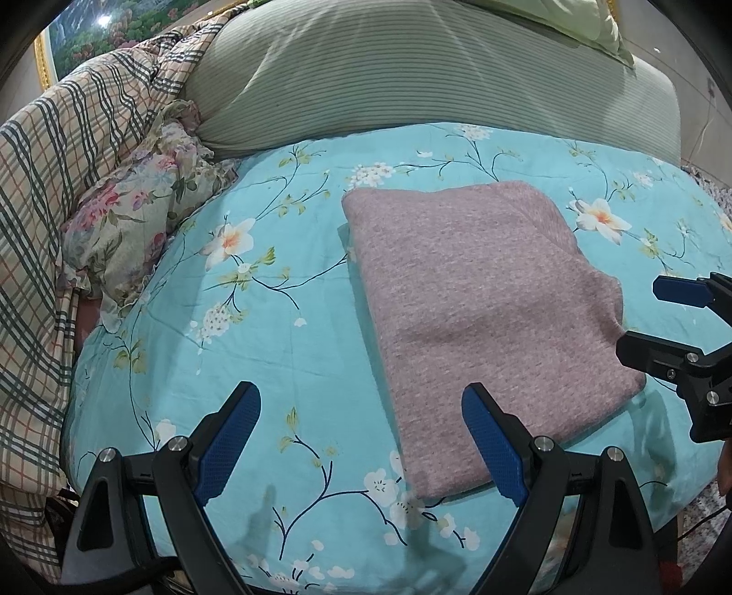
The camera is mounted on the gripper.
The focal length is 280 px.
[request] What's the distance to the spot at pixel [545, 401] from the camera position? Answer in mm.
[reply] Around 157 mm
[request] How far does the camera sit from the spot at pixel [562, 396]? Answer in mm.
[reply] Around 156 mm
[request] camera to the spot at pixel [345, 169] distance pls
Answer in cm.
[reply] Around 41.9 cm
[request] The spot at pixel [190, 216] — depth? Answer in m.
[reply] Around 0.451 m
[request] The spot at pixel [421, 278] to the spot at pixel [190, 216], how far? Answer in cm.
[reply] Around 46.7 cm
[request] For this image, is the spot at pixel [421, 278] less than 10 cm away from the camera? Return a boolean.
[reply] False
